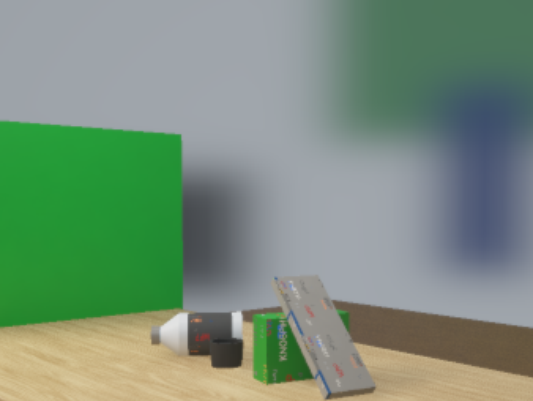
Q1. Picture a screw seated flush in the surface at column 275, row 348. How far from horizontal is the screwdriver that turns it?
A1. 0 degrees.

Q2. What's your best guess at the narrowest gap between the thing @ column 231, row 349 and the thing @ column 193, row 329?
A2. 2cm.

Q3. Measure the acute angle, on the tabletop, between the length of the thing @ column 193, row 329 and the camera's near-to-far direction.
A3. 85 degrees.

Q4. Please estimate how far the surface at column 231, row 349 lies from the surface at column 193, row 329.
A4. 10cm.

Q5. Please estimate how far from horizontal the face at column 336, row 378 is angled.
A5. 40 degrees.

